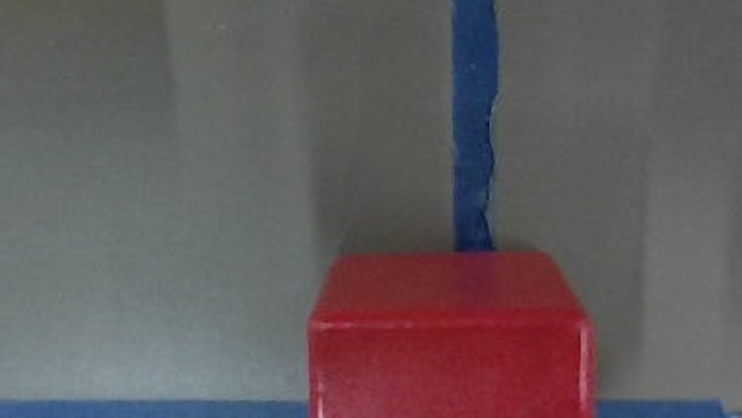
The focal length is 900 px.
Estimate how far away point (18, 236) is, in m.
0.210
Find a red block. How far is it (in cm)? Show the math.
Position in the image: (449, 360)
Opposite edges: (311, 415), (593, 415)
Span in the image = 593 - 311 = 282 px
Actual span ≈ 4.8 cm
Distance = focal length * actual span / span in the image = 900 * 4.8 / 282 = 15.3 cm
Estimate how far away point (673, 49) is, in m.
0.189
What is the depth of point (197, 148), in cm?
20.3
